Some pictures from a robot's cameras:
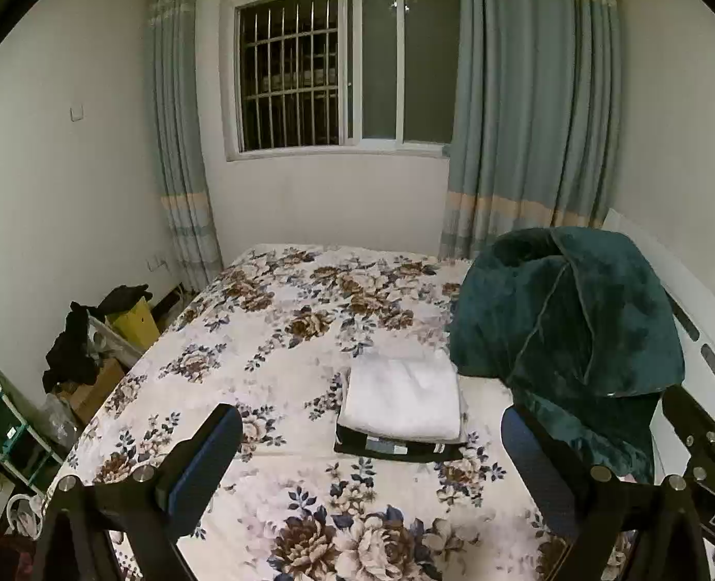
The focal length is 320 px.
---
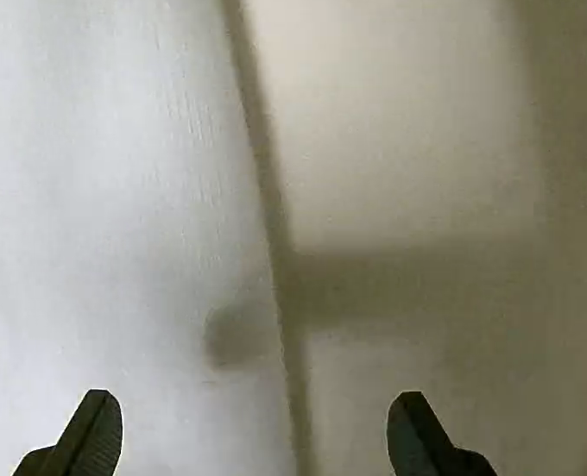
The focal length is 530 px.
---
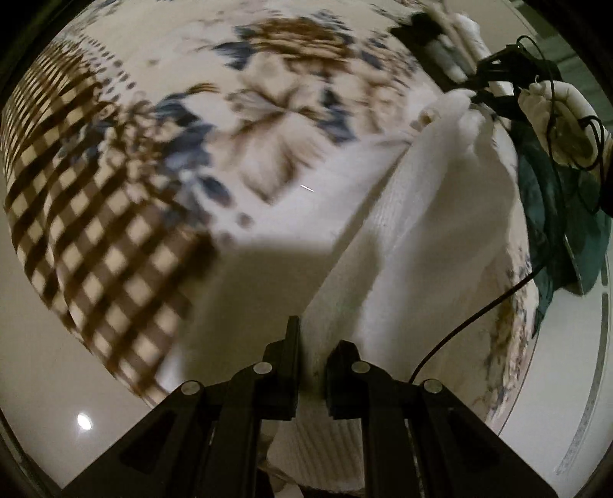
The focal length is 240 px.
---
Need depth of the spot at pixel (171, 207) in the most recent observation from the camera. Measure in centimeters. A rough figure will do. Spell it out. fourteen centimetres
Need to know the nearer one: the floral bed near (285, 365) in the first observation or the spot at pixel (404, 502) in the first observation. the spot at pixel (404, 502) in the first observation
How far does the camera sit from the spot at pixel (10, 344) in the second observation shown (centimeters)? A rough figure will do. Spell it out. twenty-four centimetres
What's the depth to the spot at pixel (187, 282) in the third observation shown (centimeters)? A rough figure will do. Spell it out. fourteen centimetres
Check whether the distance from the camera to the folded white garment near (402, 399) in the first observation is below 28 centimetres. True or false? false
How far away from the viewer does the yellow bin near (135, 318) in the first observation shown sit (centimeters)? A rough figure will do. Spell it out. one hundred forty-two centimetres
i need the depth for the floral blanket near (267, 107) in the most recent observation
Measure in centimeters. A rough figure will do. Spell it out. seventeen centimetres
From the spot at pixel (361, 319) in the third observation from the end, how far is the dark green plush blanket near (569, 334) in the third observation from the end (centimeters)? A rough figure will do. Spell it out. sixty-seven centimetres
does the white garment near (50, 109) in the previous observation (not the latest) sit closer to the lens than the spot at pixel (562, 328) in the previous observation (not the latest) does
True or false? false
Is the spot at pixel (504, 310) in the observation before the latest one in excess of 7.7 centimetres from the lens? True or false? true
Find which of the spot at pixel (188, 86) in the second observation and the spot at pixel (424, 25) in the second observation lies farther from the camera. the spot at pixel (188, 86) in the second observation
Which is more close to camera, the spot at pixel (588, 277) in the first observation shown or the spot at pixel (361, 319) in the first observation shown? the spot at pixel (588, 277) in the first observation shown
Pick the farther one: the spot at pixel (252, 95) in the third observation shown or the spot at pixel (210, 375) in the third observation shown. the spot at pixel (252, 95) in the third observation shown
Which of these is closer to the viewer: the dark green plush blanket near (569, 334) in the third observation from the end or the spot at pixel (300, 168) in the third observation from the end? the dark green plush blanket near (569, 334) in the third observation from the end
